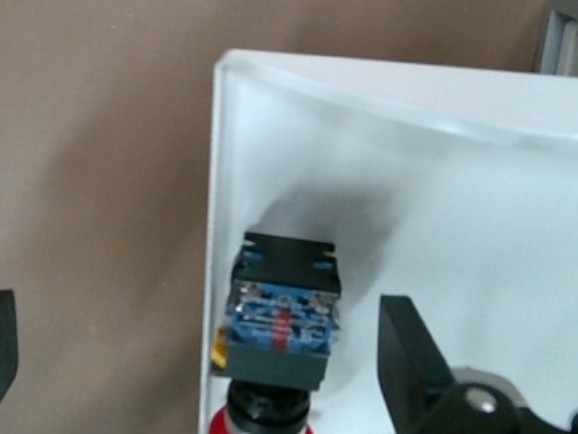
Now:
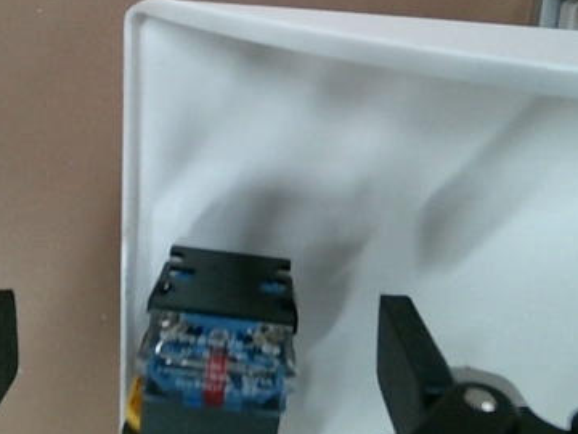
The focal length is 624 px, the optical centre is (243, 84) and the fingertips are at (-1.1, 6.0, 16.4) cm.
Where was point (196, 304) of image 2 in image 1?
[266, 276]
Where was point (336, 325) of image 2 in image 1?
[370, 291]
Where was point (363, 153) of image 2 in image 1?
[393, 167]
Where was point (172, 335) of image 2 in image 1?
[250, 298]
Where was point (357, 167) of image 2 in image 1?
[387, 177]
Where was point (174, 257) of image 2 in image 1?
[247, 241]
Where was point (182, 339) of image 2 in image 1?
[257, 302]
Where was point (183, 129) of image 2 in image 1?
[258, 147]
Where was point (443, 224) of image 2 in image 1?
[452, 222]
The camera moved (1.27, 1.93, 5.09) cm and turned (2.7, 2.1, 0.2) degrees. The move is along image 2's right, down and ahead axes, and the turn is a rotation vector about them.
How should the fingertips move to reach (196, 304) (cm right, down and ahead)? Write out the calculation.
In image 1: (266, 276)
Lens distortion: small
Without the rotation = (266, 276) rotated by (-2.7, -2.1, -0.2) degrees = (244, 308)
Parallax in x = 244 - 196 = 48 px
Pixels from centre = 244 - 243 = 1 px
Depth = (focal length * move right - pixels from centre * move ahead) / parallax = (624 * 1.27 - 1 * 5.09) / 48 = (792.48 - 5.09) / 48 = 787.39 / 48 = 16.4 cm
Right of the camera = (x - centre x) * depth / focal length = (196 - 243) * 16.4 / 624 = -1.2 cm
Down from the camera = (y - centre y) * depth / focal length = (304 - 84) * 16.4 / 624 = 5.8 cm
From the fingertips = (right, down, depth) - fingertips = (-1.2, 5.8, 16.4) - (-1.1, 6.0, 16.4) = (-0.1, -0.2, 0.0) cm
Would the fingertips close on that exact spot? yes
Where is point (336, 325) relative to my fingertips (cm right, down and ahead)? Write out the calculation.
In image 1: (370, 291)
Lens distortion: small, but the parallax is too slight for a reliable depth
Depth by eye ≈ 19.7 cm
Right of the camera = (x - centre x) * depth / focal length = (336 - 243) * 19.7 / 624 = 2.9 cm
Down from the camera = (y - centre y) * depth / focal length = (325 - 84) * 19.7 / 624 = 7.6 cm
From the fingertips = (right, down, depth) - fingertips = (2.9, 7.6, 19.7) - (-1.1, 6.0, 16.4) = (4.0, 1.6, 3.3) cm
Would the fingertips close on that exact spot? no
